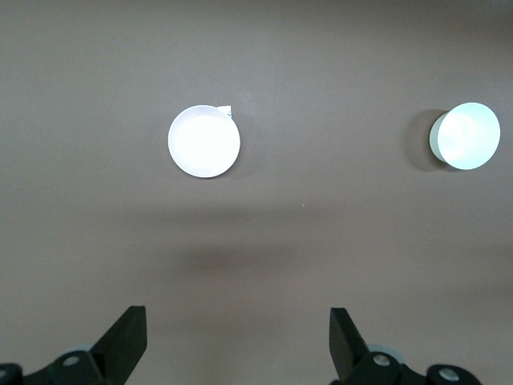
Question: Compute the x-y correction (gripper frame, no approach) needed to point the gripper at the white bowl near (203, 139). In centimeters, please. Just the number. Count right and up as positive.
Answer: -8.9, 12.7

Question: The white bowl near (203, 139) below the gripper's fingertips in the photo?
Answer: no

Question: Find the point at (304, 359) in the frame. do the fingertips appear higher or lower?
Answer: higher

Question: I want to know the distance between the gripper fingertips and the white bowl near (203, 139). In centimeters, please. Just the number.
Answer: 43.4

